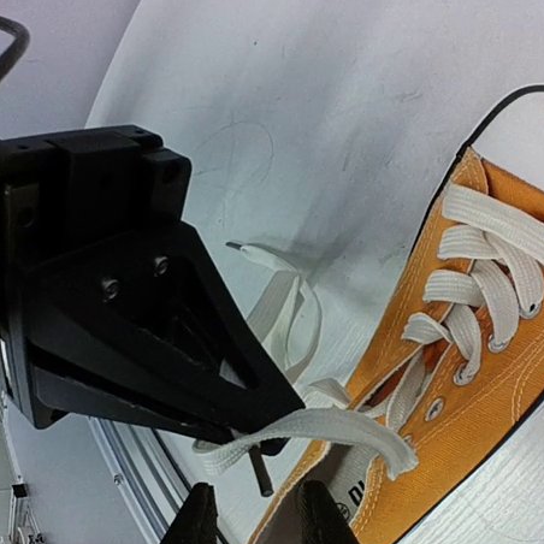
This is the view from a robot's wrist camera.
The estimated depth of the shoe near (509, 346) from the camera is 127 mm.
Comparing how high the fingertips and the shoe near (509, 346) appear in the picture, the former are lower.
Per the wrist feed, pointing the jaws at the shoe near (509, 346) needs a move up.
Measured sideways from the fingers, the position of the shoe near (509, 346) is 86 mm right.
